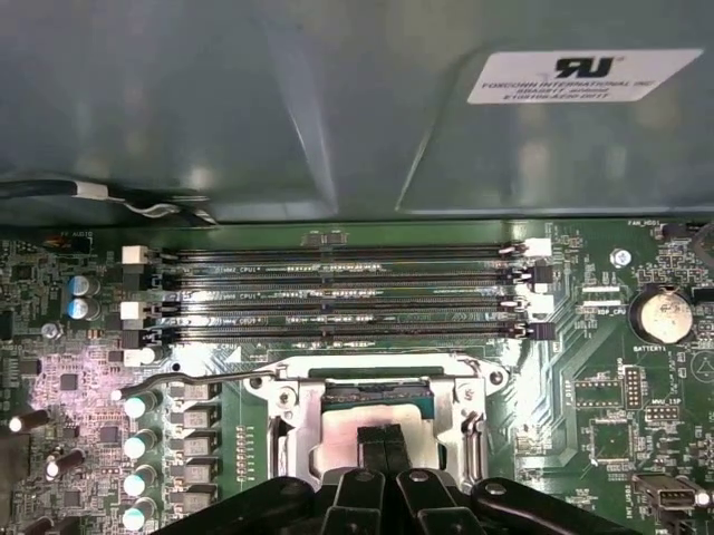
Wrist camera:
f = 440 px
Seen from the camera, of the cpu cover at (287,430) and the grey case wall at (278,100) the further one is the cpu cover.
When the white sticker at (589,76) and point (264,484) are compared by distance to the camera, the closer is the white sticker at (589,76).
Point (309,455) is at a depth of 0.164 meters.
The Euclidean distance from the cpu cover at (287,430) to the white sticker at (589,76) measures 0.151 meters.
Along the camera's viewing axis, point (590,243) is 0.177 meters out.
